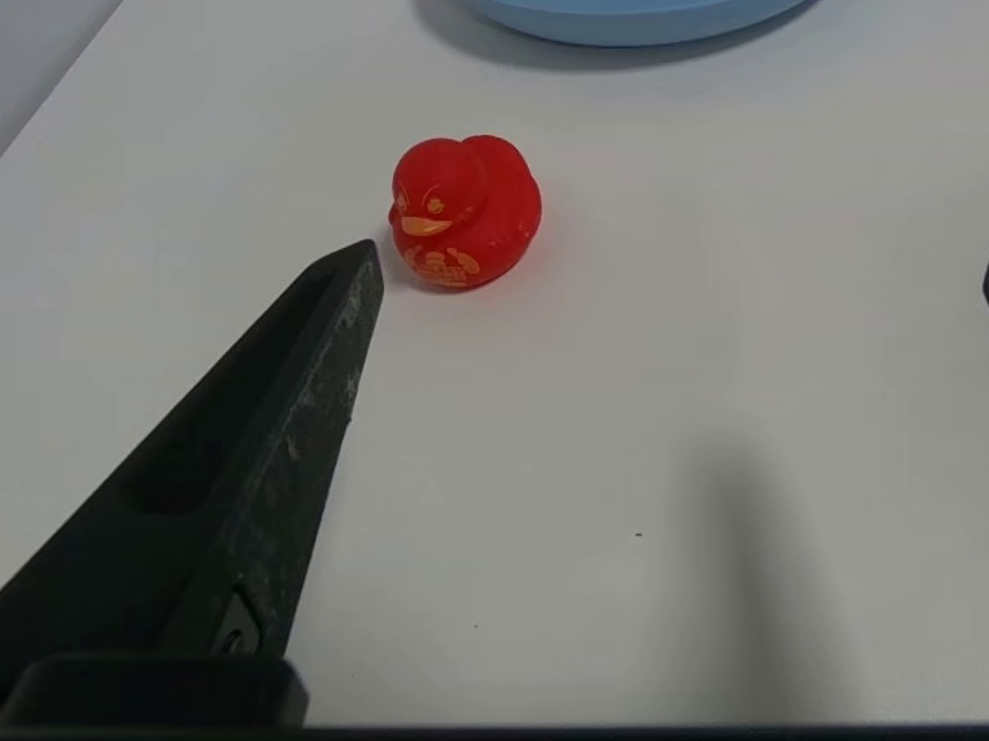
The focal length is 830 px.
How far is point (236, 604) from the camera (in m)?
0.073
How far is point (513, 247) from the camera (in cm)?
24.4
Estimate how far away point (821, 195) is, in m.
0.259
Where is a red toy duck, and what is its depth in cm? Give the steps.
Location: (465, 216)
Edge pixels: (389, 217), (540, 207)
Size in pixels = sqrt((540 - 389)^2 + (217 - 207)^2) = 151 px
True size: about 4.4 cm
Depth = focal length * true size / size in pixels = 830 * 4.4 / 151 = 24.2 cm
